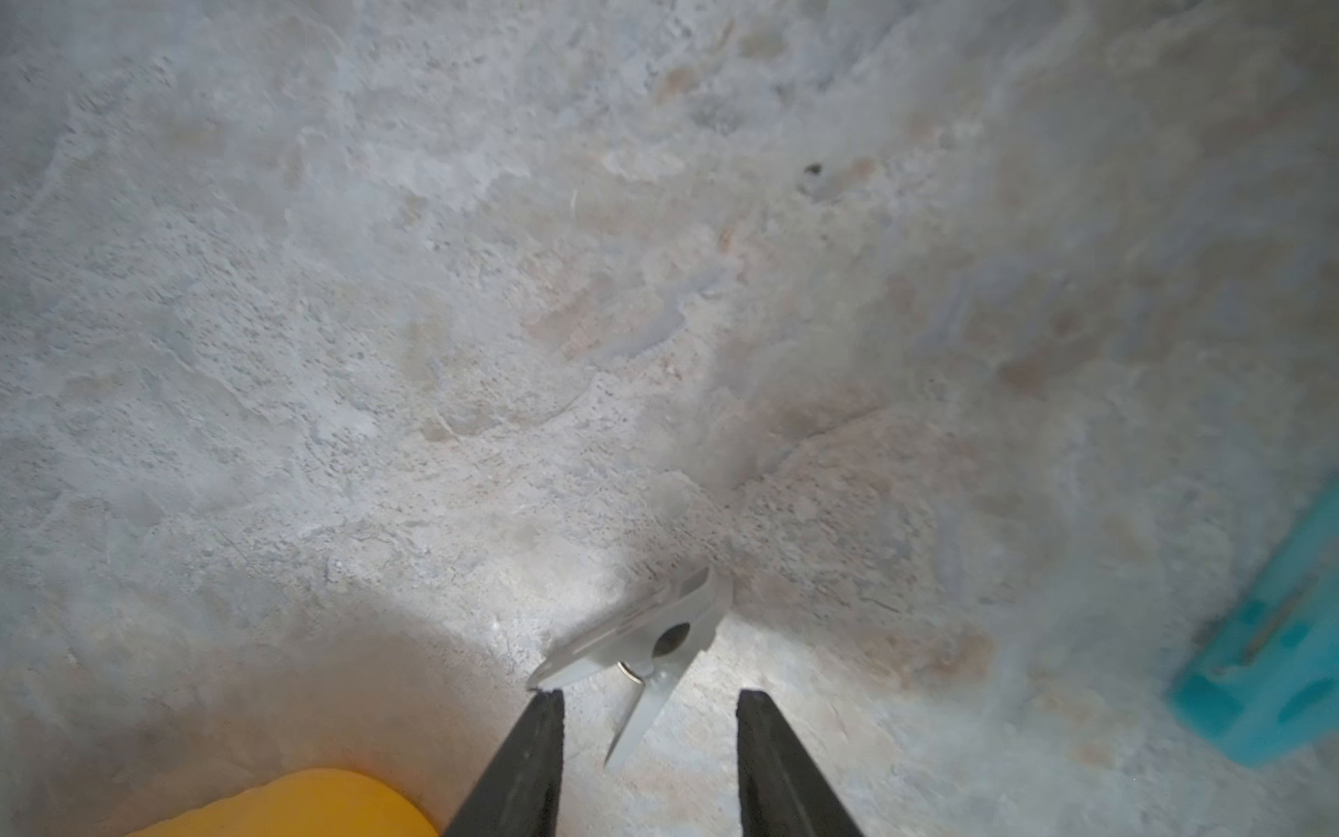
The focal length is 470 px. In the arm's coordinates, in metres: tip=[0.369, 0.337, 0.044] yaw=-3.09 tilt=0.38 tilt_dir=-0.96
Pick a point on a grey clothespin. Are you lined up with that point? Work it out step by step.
Grey clothespin: pixel (695, 612)
Going straight down, the gripper lands at: (675, 636)
Gap right in the image ≈ 0.005 m
Gap up in the image ≈ 0.008 m
Image right, in the arm's axes = (cos(yaw), sin(yaw)) = (cos(-3.09), sin(-3.09)) = (-0.999, -0.052)
Image up, in the arm's axes = (-sin(yaw), cos(yaw)) = (0.052, -0.999)
Move = gap right · image right + gap up · image up = 0.005 · (-0.999, -0.052) + 0.008 · (0.052, -0.999) = (-0.005, -0.008) m
Target = tip + move = (0.369, 0.337) + (-0.005, -0.008) = (0.364, 0.329) m
Length of the move = √((-0.005)² + (-0.008)²) = 0.009 m
Lined up (within 0.02 m)? 0.009 < 0.02, so yes
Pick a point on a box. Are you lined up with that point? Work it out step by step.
Box: pixel (289, 803)
Going straight down, the gripper lands at: (675, 636)
Gap right in the image ≈ -0.105 m
Gap up in the image ≈ -0.049 m
Image right, in the arm's axes = (cos(yaw), sin(yaw)) = (cos(-3.09), sin(-3.09)) = (-0.999, -0.052)
Image up, in the arm's axes = (-sin(yaw), cos(yaw)) = (0.052, -0.999)
Move = gap right · image right + gap up · image up = -0.105 · (-0.999, -0.052) + (-0.049) · (0.052, -0.999) = (0.102, 0.054) m
Target = tip + move = (0.369, 0.337) + (0.102, 0.054) = (0.471, 0.391) m
Length of the move = √(0.102² + 0.054²) = 0.115 m
Lined up (within 0.02 m)? 0.115 ≥ 0.02, so no
